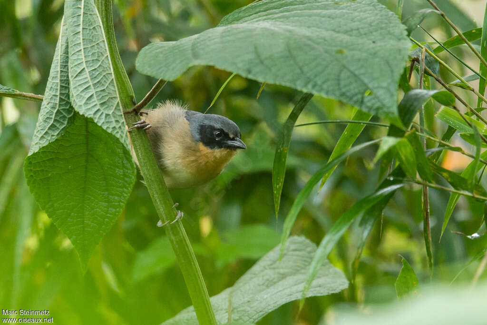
**Need depth of the bamboo-like leaf at (285,148) from the camera.**
Close to 0.398 m.

**Tell me the distance from the viewpoint to the large veined leaf at (82,182).**
The depth is 0.405 m.

**How long does the bamboo-like leaf at (285,148) measure from end to end?**
I make the bamboo-like leaf at (285,148) about 0.070 m.

**How far is the bamboo-like leaf at (285,148) located from the large veined leaf at (82,182)?**
About 0.114 m.

